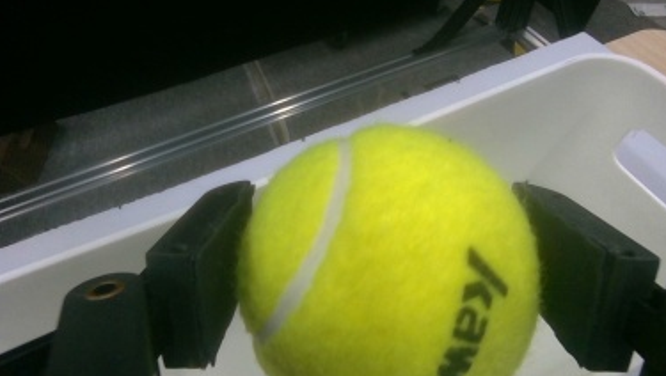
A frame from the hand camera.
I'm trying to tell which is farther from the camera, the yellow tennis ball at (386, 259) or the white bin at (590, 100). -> Farther: the white bin
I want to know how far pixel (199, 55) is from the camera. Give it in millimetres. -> Approximately 1061 millimetres.
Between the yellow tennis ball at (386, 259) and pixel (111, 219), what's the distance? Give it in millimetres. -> Around 233 millimetres.
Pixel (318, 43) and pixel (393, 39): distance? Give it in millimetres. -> The distance is about 275 millimetres.
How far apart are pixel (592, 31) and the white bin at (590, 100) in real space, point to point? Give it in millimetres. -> About 1525 millimetres.
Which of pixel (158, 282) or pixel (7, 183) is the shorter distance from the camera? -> Pixel (158, 282) is the nearer one.
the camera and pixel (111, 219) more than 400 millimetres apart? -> no
